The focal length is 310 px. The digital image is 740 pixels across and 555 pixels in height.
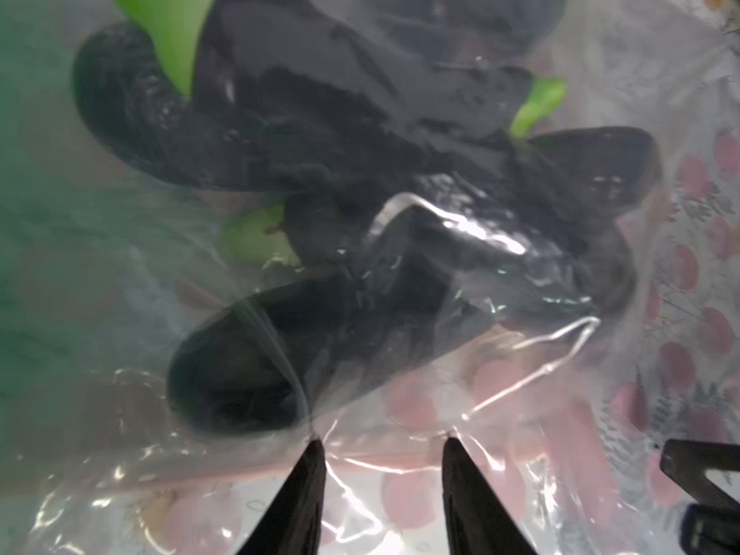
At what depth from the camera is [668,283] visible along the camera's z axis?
0.177m

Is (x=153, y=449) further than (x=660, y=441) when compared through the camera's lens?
No

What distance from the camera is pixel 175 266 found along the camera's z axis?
12.1 cm

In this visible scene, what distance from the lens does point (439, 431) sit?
139 mm

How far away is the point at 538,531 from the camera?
0.472 ft

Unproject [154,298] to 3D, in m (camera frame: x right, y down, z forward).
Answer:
(-0.080, 0.007, 0.119)

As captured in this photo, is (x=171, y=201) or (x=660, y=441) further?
(x=660, y=441)

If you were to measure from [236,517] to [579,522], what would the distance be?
6.21 inches

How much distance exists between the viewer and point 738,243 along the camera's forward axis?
194 millimetres

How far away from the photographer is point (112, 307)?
11.6cm

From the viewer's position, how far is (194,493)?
0.116 m

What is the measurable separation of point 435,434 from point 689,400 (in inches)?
6.19

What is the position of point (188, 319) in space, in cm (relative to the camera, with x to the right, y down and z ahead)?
(-6.8, 1.5, 12.1)

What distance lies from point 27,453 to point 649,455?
0.270 meters

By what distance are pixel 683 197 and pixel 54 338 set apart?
0.319 m

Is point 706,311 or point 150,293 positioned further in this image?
point 706,311

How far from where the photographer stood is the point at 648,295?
0.172m

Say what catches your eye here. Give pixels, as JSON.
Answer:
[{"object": "clear bag", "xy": [531, 379]}, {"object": "eggplant", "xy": [262, 369]}]
